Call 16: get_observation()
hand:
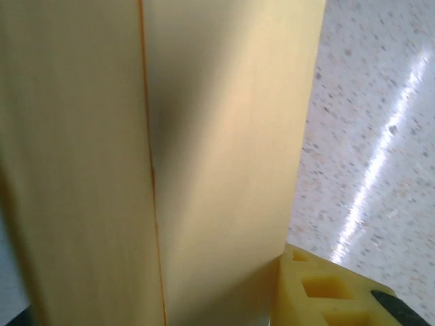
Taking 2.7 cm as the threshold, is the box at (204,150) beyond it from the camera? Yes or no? Yes
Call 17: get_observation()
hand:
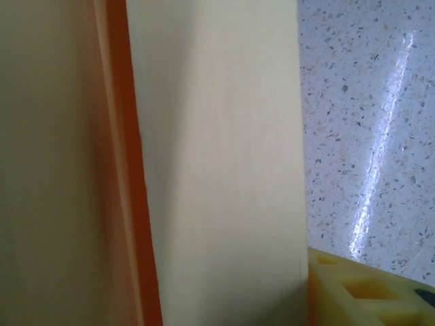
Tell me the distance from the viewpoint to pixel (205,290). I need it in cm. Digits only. 6.3
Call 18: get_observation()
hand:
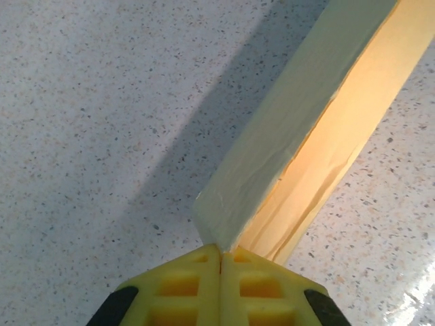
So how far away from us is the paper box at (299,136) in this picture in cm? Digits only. 9.1
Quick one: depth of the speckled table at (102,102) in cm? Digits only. 26.0
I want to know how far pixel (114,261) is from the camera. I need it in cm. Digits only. 22.5
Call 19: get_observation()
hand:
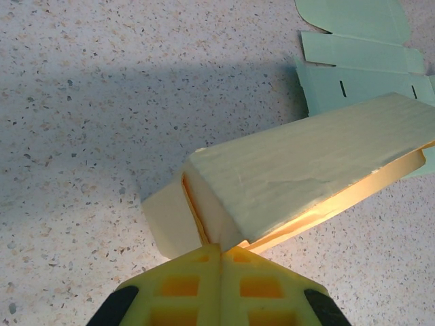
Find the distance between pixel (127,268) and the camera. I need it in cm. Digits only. 17.2
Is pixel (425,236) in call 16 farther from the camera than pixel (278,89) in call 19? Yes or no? No
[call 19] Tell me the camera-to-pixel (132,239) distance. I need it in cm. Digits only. 17.7
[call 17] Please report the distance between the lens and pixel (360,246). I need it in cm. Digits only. 16.8
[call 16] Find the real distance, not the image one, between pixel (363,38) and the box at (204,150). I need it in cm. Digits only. 17.0
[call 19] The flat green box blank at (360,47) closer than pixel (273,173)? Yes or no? No
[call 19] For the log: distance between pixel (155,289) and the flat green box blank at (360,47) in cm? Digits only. 37.4
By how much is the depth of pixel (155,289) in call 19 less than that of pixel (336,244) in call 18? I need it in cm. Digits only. 12.8
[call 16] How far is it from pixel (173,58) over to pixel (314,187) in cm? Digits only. 16.0
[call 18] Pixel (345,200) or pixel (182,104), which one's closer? pixel (345,200)
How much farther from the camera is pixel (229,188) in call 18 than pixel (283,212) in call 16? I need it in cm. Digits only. 2.9
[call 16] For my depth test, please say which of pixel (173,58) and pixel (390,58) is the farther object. pixel (390,58)
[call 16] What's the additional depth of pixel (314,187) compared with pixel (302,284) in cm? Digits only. 12.3
